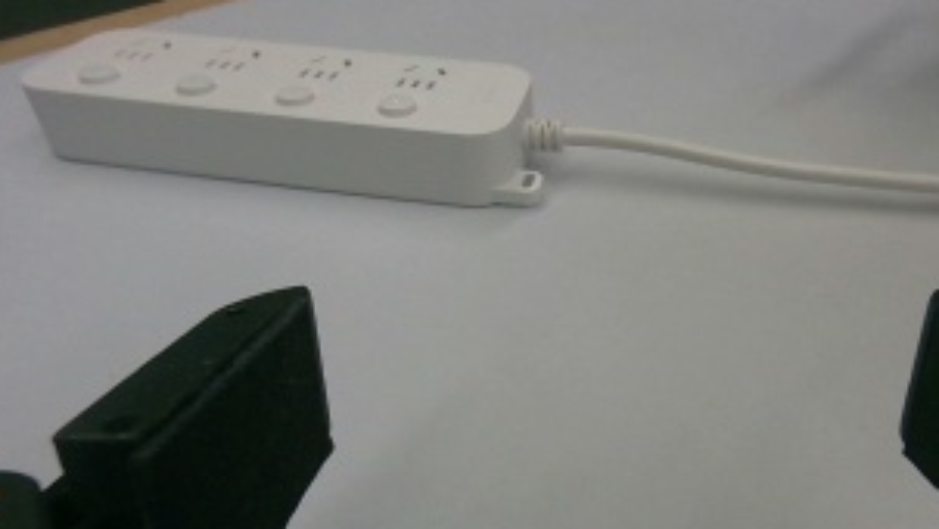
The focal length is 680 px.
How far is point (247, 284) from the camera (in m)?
0.23
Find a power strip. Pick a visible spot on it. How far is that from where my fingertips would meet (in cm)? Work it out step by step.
Where the fingertips would meet: pixel (626, 363), depth ≈ 11.2 cm
Power strip: pixel (380, 126), depth ≈ 25.1 cm
Ahead = object depth − fingertip depth = 25.1 − 11.2 = 13.9 cm
Right of the fingertips ≈ -7.9 cm
Down from the fingertips ≈ -8.6 cm
Total distance = √(ahead² + right² + down²) = √(13.9² + (-7.9)² + (-8.6)²) = 18.2 cm
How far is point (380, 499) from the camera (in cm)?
17.0
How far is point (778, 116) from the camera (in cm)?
33.2
